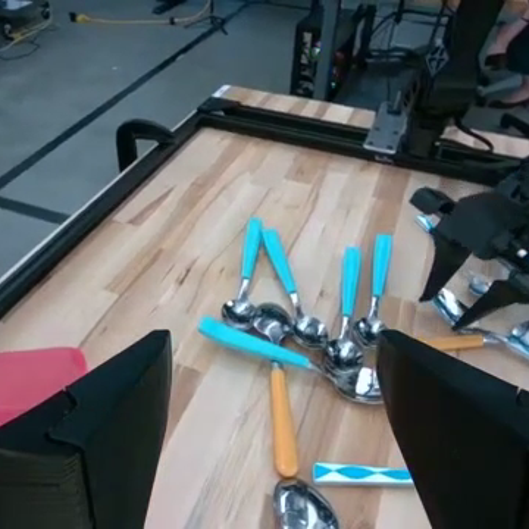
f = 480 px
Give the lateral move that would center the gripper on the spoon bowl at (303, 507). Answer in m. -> 0.043 meters to the right
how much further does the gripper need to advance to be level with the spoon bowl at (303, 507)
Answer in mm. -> Approximately 175 millimeters
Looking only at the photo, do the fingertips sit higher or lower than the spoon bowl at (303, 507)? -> Higher
